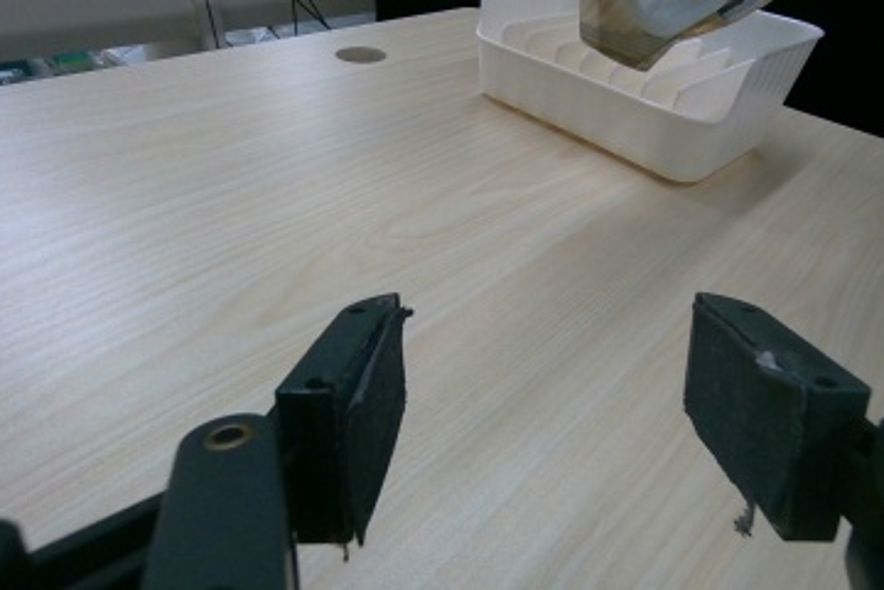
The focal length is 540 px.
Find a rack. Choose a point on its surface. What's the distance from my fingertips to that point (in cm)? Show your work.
Where the fingertips would meet: pixel (551, 330), depth ≈ 11.4 cm
Rack: pixel (647, 104), depth ≈ 35.0 cm
Forward = object depth − fingertip depth = 35.0 − 11.4 = 23.6 cm
Right of the fingertips ≈ 8.3 cm
Down from the fingertips ≈ -13.3 cm
Distance = √(forward² + right² + down²) = √(23.6² + 8.3² + (-13.3)²) = 28.3 cm
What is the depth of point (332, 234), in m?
0.29
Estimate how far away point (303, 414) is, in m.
0.07
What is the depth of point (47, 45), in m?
1.00
